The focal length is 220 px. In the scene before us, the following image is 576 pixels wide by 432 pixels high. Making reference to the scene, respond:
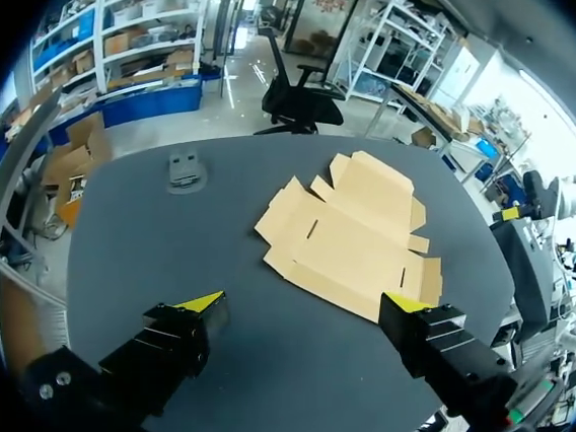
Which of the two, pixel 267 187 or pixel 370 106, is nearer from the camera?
pixel 267 187

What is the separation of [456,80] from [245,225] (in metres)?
4.34

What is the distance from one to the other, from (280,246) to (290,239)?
23 millimetres

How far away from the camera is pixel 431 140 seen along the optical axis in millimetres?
1681

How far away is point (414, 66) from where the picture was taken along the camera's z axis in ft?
7.66

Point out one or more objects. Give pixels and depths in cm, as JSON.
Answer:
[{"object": "small grey metal phone stand", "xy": [185, 169], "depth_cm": 36.6}, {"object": "box", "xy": [351, 240], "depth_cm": 37.1}]

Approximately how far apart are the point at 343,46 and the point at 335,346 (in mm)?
3470

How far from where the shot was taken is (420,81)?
2.42 metres

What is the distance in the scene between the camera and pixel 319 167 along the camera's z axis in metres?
0.47

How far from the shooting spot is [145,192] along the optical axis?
1.108ft

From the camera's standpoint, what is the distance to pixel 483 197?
2.33 metres

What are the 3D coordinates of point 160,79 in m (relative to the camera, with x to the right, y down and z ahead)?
(-1.346, -1.414, 1.578)

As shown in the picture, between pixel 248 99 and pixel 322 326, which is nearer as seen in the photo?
pixel 322 326

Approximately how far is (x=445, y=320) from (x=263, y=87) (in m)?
2.85

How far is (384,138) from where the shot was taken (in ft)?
7.33

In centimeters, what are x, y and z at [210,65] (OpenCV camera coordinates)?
(-86.8, -162.6, 177.1)

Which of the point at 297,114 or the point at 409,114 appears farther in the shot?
the point at 409,114

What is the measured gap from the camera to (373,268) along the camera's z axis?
1.135ft
